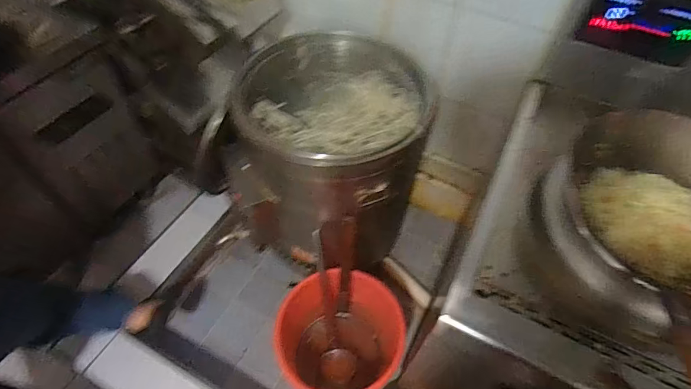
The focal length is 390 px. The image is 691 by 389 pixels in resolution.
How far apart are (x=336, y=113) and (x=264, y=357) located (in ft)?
2.770

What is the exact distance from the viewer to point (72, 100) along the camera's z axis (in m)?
1.132

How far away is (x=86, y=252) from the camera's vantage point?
1375 mm

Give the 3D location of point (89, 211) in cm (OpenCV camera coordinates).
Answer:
(-87.1, 5.7, 133.1)

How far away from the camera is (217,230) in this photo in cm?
141.1

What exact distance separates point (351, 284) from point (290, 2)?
93.2cm

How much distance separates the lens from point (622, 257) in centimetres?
70.3

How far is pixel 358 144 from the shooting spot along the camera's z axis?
0.974 metres

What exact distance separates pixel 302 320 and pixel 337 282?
18.4 cm

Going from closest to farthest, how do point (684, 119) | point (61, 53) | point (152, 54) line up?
point (684, 119)
point (61, 53)
point (152, 54)

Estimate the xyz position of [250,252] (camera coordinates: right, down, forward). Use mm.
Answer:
(-353, 216, 1455)

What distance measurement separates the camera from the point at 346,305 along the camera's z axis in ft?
4.089

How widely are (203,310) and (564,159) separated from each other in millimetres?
1185

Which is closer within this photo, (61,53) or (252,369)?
(61,53)

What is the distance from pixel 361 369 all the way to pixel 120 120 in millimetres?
1141

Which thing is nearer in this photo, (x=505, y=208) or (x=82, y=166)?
(x=505, y=208)

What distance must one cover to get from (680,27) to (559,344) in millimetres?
694

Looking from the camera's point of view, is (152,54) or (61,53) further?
(152,54)

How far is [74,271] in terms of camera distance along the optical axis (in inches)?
52.67

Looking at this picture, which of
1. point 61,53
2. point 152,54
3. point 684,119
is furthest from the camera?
point 152,54

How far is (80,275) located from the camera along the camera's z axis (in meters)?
1.368

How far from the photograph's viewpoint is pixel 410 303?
56.91 inches

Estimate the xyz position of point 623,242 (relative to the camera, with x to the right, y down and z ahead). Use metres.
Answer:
(0.501, 0.087, 0.703)
